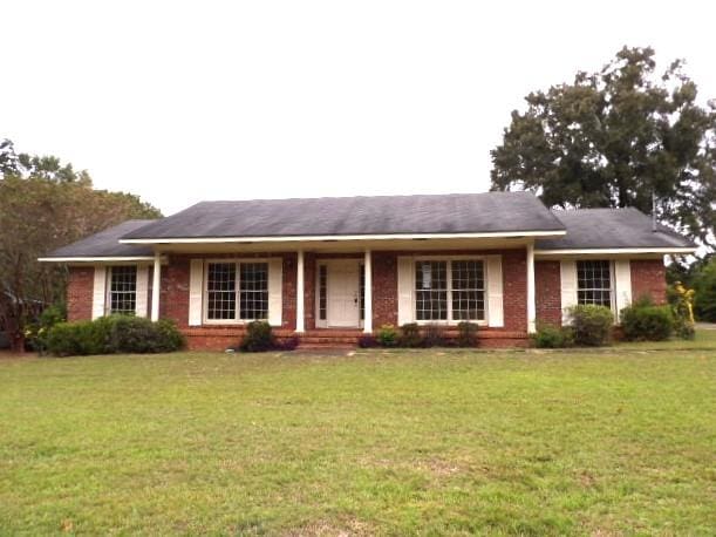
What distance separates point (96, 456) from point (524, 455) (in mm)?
3895

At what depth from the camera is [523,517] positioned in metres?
3.78

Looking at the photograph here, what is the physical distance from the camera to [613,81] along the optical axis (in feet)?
112

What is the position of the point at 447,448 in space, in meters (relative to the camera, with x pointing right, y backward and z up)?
(0.83, -5.38, -1.67)

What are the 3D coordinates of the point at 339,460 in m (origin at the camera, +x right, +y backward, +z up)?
(-0.16, -5.04, -1.67)

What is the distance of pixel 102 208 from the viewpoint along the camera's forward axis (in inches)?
925

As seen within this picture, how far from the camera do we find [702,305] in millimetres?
27266

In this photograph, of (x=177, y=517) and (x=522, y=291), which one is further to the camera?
(x=522, y=291)

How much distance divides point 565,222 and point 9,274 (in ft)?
60.7

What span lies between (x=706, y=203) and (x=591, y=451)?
110 ft

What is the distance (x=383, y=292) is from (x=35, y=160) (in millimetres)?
43284

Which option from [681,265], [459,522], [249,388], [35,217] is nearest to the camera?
[459,522]

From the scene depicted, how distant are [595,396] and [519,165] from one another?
1194 inches

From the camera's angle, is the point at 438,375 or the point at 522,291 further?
the point at 522,291

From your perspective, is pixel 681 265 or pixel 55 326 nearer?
pixel 55 326

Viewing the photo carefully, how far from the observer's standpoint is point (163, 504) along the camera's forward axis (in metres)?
4.09

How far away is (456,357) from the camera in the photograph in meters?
12.6

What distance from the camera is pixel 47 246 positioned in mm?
21047

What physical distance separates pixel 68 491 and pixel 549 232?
12.1m

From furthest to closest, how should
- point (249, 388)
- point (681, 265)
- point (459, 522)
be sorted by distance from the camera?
1. point (681, 265)
2. point (249, 388)
3. point (459, 522)

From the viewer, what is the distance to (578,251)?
15.3 metres

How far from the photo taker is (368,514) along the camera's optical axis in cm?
383

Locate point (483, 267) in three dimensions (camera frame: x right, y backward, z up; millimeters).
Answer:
(3494, -16094, 16)
